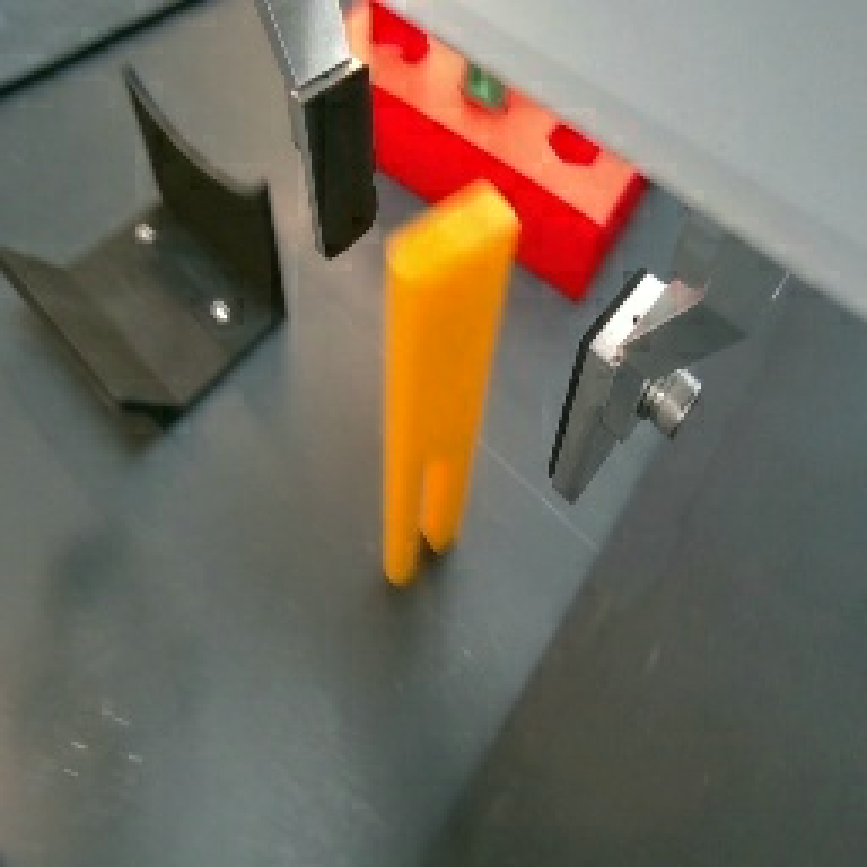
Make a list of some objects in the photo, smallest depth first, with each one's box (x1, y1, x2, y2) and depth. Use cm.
orange plastic block: [383, 183, 522, 586]; 14.2 cm
black curved bracket: [0, 71, 284, 420]; 31.3 cm
red block with holes: [349, 0, 643, 298]; 31.7 cm
green peg: [464, 61, 508, 112]; 34.9 cm

